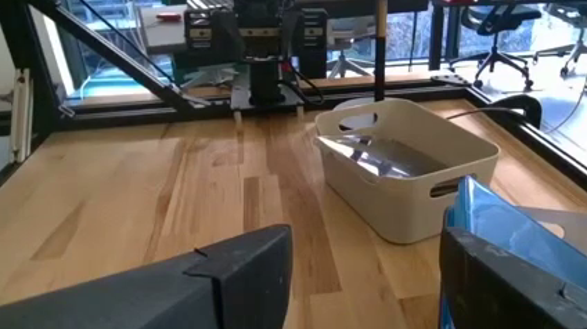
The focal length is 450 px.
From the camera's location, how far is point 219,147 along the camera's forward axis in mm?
677

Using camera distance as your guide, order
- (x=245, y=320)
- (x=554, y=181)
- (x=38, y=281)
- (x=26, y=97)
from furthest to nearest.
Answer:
(x=26, y=97), (x=554, y=181), (x=38, y=281), (x=245, y=320)

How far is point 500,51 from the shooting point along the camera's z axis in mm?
3382

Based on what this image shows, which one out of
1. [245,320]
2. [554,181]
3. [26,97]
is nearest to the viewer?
[245,320]

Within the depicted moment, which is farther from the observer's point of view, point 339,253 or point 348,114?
point 348,114

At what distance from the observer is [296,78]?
0.839 m

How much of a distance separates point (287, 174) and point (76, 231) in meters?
0.251

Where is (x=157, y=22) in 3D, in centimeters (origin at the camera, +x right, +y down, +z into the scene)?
(-35.7, -37.5, 121.1)

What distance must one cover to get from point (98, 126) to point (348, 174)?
0.475 m

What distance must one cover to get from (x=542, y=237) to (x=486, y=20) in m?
2.879

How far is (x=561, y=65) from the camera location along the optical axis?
11.014ft

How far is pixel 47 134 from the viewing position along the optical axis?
75.1cm

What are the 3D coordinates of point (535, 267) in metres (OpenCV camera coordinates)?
(0.043, 0.018, 0.076)

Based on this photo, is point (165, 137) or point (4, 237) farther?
point (165, 137)

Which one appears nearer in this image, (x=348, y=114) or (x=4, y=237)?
(x=4, y=237)

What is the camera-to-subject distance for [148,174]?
2.008 ft

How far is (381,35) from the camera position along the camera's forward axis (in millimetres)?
645

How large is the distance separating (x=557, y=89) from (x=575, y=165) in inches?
129.46

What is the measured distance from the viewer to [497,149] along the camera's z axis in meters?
0.452

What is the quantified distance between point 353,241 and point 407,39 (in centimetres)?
281.1

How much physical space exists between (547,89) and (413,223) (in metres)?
3.474

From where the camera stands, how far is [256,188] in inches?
22.14

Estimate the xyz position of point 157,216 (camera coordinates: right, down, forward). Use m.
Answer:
(-0.154, 0.059, 0.521)
